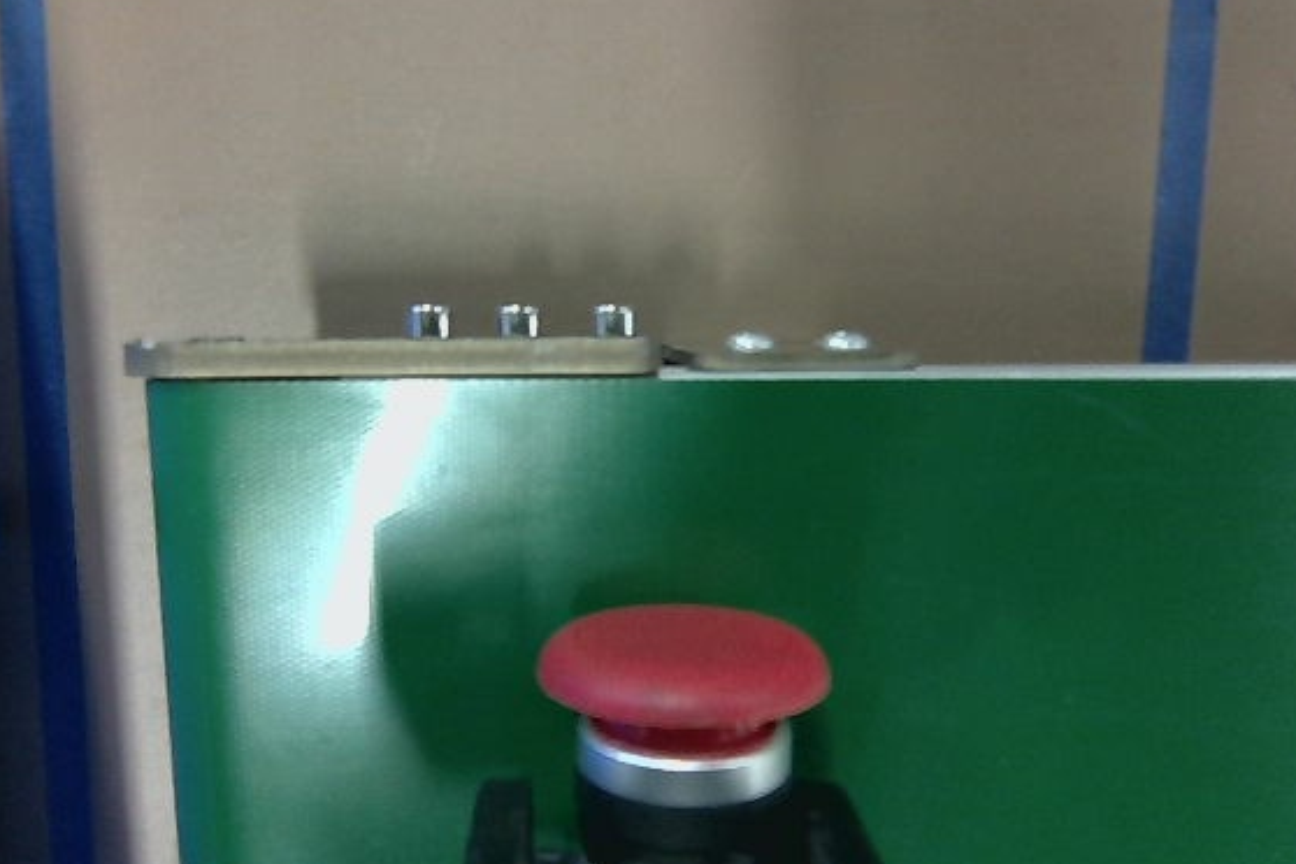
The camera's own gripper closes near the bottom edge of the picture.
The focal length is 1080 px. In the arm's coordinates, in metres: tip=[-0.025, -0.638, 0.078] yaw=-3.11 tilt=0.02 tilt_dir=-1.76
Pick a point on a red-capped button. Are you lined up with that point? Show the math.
Red-capped button: pixel (651, 663)
Where the gripper would land: (677, 843)
Error right in the image ≈ -0.004 m
Error up in the image ≈ 0.032 m
Image right, in the arm's axes = (cos(yaw), sin(yaw)) = (cos(-3.11), sin(-3.11)) = (-1.000, -0.032)
Image up, in the arm's axes = (-sin(yaw), cos(yaw)) = (0.032, -1.000)
Move = error right × image right + error up × image up = -0.004 × (-1.000, -0.032) + 0.032 × (0.032, -1.000) = (0.005, -0.032) m
Target = tip + move = (-0.025, -0.638) + (0.005, -0.032) = (-0.020, -0.670) m
Distance to move = √(0.005² + (-0.032)²) = 0.032 m
Lined up (within 0.02 m)? 0.032 ≥ 0.02, so no
